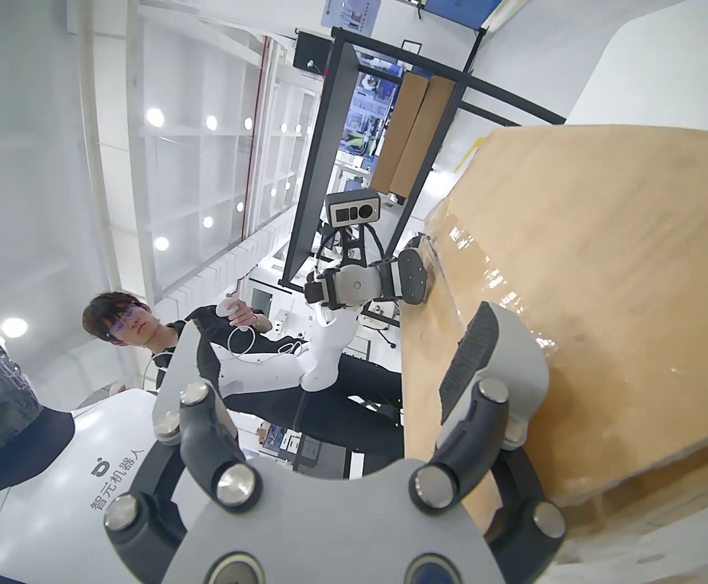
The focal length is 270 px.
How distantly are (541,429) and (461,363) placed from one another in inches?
1.82

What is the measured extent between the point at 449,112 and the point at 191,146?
13.273 ft

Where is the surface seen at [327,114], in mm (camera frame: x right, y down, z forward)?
(-65, -479, 723)

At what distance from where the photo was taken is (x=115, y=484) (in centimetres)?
29.3

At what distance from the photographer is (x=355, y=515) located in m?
0.054

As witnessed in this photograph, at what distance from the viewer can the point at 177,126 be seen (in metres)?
3.270

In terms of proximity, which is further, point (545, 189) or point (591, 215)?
point (545, 189)

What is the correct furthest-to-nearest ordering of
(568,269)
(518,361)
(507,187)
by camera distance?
(507,187) → (568,269) → (518,361)

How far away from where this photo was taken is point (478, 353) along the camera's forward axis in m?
0.082

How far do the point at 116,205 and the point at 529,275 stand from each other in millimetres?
3815

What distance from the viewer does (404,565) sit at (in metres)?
0.046

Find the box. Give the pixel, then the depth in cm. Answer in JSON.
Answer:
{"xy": [597, 249], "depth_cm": 10.2}

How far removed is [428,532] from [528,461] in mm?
42

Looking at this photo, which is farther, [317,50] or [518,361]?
[317,50]

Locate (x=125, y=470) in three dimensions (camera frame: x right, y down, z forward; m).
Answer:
(-0.275, 0.220, 0.307)

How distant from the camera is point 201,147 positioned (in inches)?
145.48

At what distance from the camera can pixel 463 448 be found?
63 millimetres

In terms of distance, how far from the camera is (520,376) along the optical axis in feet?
0.246
